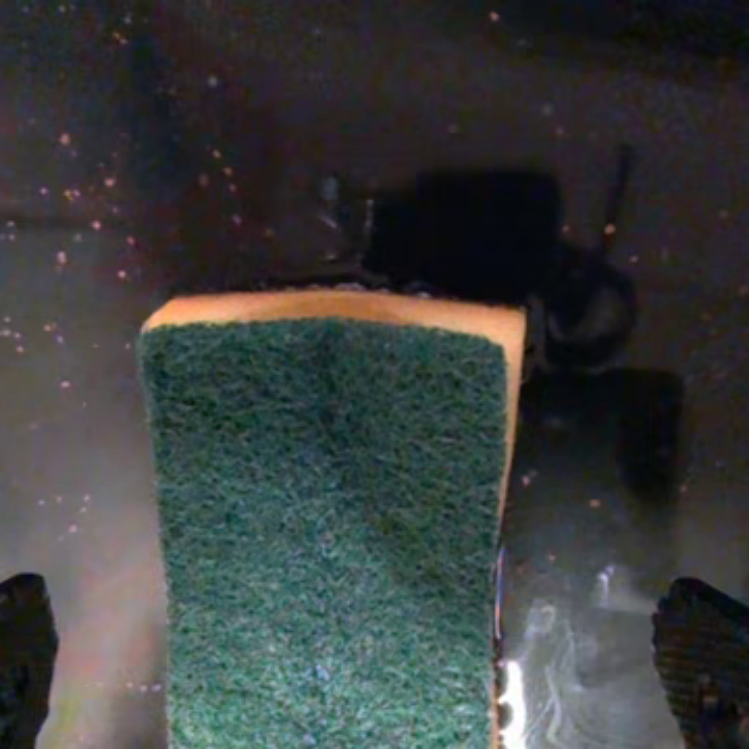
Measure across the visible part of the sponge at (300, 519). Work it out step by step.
Actual size ~ 4.9 cm
Edges: (160, 520), (497, 518)
Size in the image = sqrt((497 - 160)**2 + (520 - 518)**2) = 337 px
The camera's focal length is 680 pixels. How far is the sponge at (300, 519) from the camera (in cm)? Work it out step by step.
Depth = focal length * actual size / size in the image = 680 * 4.9 / 337 = 9.9 cm
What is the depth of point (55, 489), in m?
0.128
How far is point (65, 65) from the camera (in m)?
0.112
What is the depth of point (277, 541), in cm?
9.9
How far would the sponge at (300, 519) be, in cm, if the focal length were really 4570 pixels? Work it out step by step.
Depth = focal length * actual size / size in the image = 4570 * 4.9 / 337 = 66.4 cm
